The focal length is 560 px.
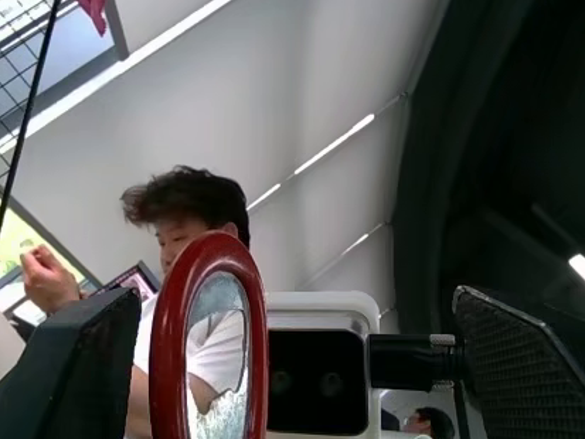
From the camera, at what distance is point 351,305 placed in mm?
184

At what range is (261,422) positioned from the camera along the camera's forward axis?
0.12m

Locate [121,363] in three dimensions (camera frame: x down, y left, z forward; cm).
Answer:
(2.4, 2.9, 9.1)

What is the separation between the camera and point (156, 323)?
76 millimetres

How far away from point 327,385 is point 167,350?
117mm

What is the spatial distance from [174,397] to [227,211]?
3.063ft

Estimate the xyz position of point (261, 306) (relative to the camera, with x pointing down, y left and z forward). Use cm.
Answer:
(1.9, 0.7, 12.2)

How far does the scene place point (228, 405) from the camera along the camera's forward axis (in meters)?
0.11

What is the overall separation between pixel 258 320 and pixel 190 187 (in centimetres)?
87.4

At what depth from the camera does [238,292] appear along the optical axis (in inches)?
4.49

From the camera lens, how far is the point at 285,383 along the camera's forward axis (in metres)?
0.18

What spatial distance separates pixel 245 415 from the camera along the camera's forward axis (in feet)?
0.37

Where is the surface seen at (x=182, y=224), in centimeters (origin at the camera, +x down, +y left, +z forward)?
(1.0, 19.2, 97.5)

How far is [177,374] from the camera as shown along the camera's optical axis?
0.244ft

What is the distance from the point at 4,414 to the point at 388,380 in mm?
141

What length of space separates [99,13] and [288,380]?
206mm

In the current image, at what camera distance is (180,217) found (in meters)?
0.97
